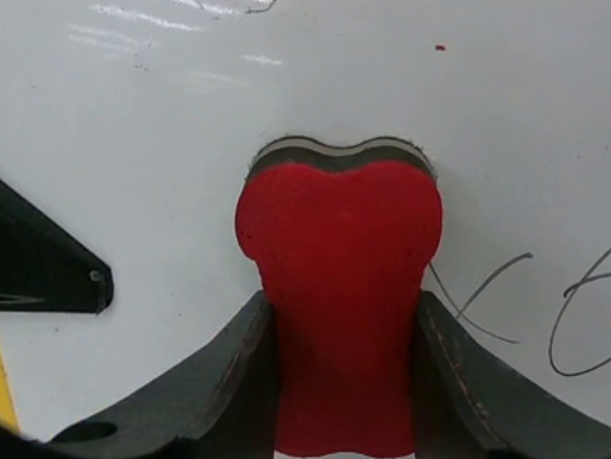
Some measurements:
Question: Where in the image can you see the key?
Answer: No key visible

